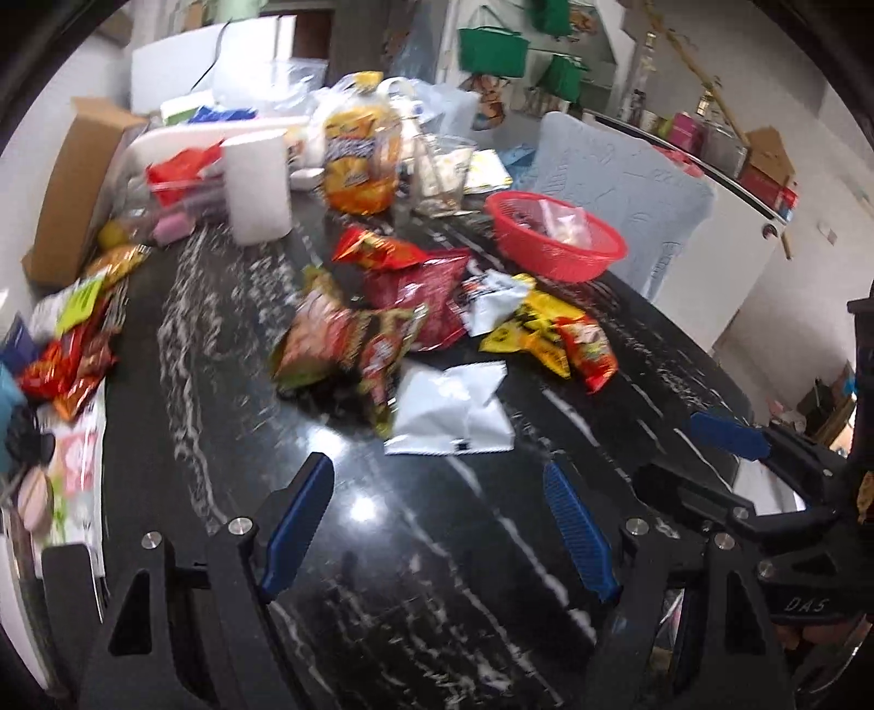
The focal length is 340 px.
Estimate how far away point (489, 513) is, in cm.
17.7
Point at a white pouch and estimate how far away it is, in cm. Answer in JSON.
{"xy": [448, 409], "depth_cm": 19.7}
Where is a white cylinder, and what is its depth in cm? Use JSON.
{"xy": [257, 186], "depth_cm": 28.8}
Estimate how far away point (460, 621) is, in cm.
13.3
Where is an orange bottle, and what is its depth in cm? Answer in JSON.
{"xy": [358, 158], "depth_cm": 35.0}
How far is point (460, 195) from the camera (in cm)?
42.4
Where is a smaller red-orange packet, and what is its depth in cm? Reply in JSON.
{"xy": [377, 251], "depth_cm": 24.7}
